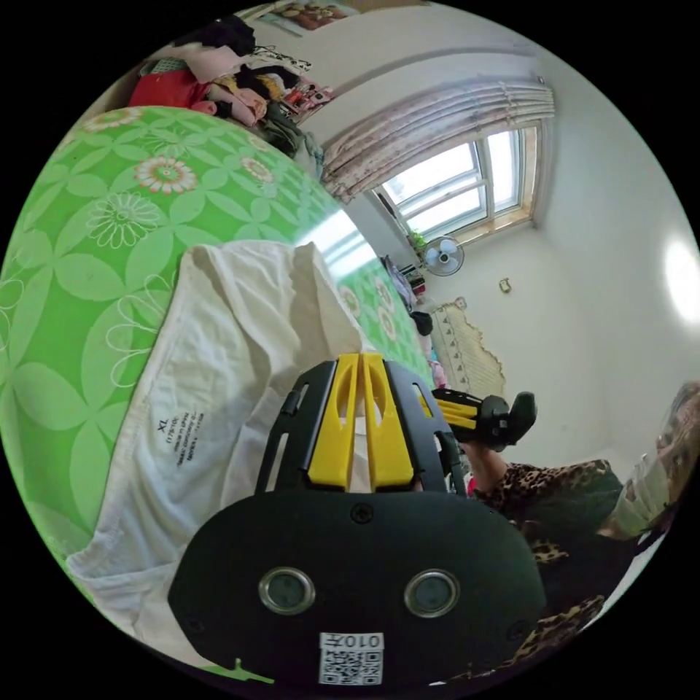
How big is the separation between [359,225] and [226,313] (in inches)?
72.07

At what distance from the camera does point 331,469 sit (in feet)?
0.208

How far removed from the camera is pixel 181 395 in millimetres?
84

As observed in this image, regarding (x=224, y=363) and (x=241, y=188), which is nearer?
(x=224, y=363)

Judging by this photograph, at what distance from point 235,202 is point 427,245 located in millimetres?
2098

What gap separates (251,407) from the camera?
119mm

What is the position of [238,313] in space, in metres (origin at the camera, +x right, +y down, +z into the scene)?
(-0.080, -0.031, 0.128)

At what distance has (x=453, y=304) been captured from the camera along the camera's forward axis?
7.268 ft

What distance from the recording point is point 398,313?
49.5cm

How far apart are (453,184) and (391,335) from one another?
228.9cm

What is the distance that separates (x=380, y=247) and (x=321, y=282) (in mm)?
1974

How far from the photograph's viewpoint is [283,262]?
17.5cm

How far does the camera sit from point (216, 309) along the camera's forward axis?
0.382ft

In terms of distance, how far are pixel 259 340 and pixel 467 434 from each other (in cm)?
25.4

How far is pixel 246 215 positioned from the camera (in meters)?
0.159

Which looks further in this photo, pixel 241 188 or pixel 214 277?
pixel 241 188

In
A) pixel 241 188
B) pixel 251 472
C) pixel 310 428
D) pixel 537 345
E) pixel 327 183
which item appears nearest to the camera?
pixel 310 428

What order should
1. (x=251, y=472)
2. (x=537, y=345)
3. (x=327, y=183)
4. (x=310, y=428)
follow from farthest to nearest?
(x=537, y=345), (x=327, y=183), (x=251, y=472), (x=310, y=428)

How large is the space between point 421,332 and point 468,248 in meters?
1.597

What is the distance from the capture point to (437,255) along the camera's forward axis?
1.766 m

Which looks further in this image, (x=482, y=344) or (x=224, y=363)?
(x=482, y=344)

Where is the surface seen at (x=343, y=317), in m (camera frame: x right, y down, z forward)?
(-0.009, -0.036, 0.186)

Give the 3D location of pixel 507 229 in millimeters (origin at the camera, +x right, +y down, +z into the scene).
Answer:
(1959, -1626, 1859)
